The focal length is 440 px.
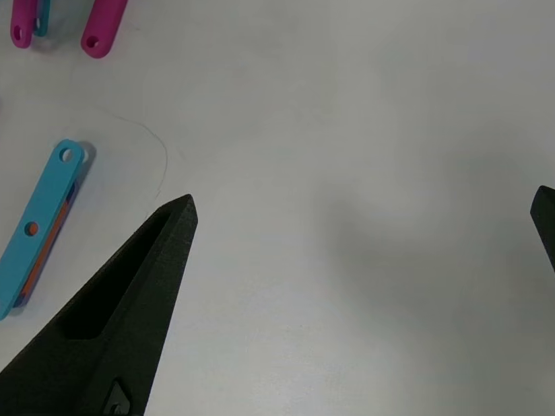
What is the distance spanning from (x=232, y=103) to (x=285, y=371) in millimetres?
168

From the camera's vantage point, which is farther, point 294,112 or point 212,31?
point 212,31

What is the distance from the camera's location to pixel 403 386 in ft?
0.751

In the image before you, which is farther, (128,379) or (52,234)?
(52,234)

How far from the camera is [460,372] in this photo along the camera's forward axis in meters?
0.224

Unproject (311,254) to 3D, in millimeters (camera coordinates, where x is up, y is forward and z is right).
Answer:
(-28, 257, 20)

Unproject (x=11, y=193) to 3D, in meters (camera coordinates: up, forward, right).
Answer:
(0.009, 0.309, -0.172)

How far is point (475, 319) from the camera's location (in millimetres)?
228

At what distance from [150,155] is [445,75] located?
0.632 ft

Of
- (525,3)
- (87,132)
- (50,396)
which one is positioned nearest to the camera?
(50,396)

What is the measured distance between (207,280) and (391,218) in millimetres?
115

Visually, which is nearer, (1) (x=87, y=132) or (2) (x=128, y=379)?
(2) (x=128, y=379)

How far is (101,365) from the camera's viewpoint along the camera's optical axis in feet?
0.244

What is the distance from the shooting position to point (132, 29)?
1.042 ft

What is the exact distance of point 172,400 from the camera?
255 millimetres

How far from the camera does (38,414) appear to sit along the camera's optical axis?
0.214 ft

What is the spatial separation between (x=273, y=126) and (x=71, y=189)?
0.136 meters

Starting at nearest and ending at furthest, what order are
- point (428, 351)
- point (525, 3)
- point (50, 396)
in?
1. point (50, 396)
2. point (428, 351)
3. point (525, 3)

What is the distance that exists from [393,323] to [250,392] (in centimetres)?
8.9

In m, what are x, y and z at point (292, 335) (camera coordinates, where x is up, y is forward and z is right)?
(-0.073, 0.248, 0.009)

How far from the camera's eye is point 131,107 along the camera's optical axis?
11.98 inches

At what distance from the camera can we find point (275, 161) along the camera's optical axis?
27.5 cm

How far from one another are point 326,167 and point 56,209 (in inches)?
6.59
